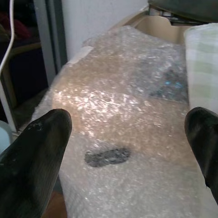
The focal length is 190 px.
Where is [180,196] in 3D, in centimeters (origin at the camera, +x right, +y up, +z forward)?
(6.7, -8.2, 16.9)

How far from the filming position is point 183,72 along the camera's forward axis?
0.517 feet

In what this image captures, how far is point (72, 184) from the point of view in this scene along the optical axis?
24.4 centimetres

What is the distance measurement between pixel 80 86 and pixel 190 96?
10.6cm

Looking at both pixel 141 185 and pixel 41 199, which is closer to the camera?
pixel 41 199

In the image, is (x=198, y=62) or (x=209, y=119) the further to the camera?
(x=198, y=62)

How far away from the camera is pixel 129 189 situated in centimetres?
19.4

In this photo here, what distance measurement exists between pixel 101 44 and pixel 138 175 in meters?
0.15

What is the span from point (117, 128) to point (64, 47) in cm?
68.2

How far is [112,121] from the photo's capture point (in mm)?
177

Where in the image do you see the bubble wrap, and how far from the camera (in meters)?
(121, 100), 0.171 meters

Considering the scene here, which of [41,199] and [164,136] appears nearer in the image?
[41,199]

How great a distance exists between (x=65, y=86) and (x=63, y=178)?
13.3cm

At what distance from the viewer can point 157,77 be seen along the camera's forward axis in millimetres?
165

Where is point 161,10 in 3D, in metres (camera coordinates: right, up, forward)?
(0.125, 0.234, 0.431)

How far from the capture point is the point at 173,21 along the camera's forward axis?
43.2cm

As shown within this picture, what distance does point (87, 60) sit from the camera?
20.8 centimetres

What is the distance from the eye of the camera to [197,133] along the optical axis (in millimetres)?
87
